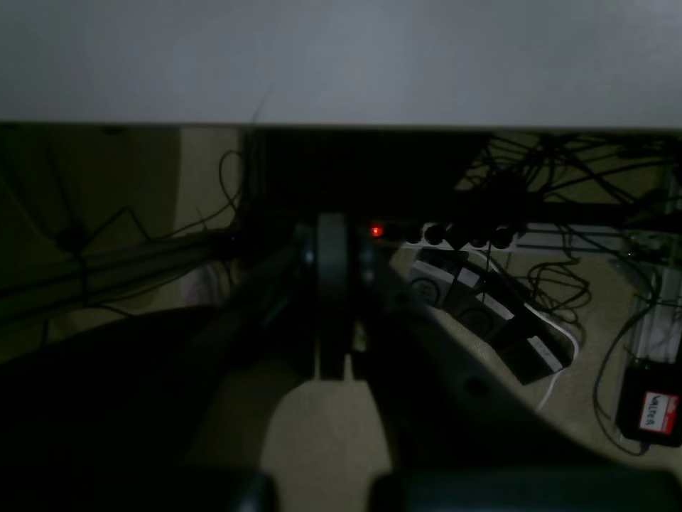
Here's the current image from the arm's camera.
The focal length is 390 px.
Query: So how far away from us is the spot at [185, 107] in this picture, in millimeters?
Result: 147 millimeters
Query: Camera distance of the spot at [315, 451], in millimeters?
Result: 1075 millimeters
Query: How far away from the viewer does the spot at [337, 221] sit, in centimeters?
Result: 10.9 centimeters
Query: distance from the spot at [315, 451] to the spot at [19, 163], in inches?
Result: 44.7 inches
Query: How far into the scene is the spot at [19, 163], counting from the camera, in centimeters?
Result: 101.1 centimeters
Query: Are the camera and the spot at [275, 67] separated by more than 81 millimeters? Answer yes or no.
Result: yes
